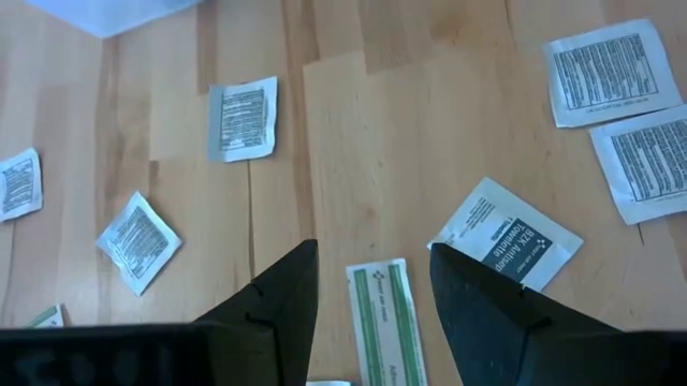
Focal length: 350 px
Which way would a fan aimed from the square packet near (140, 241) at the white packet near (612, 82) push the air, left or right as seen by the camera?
right
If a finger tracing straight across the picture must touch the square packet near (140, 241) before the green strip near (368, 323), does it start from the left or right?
left
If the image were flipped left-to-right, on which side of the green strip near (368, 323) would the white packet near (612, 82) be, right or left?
left
